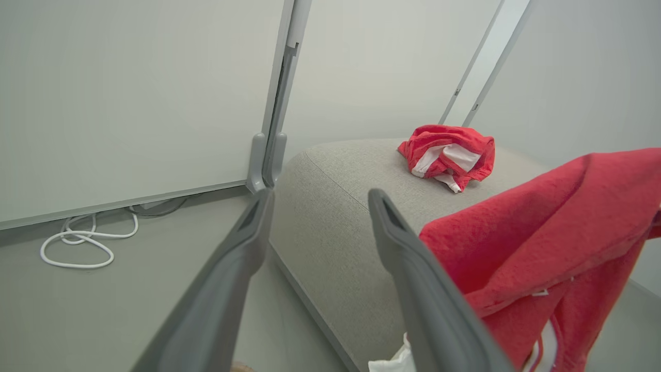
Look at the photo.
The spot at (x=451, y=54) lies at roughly 112 centimetres from the camera.
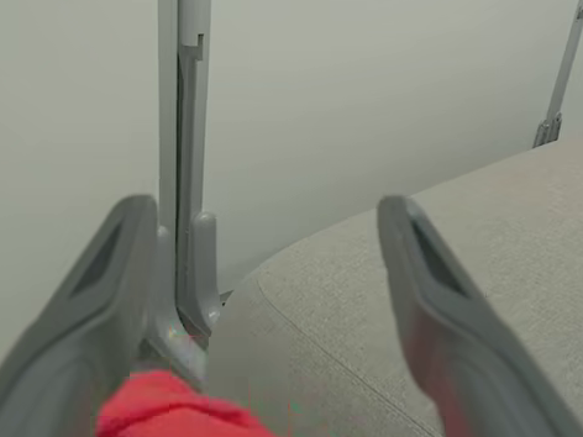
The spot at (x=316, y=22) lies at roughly 86 centimetres from the camera.
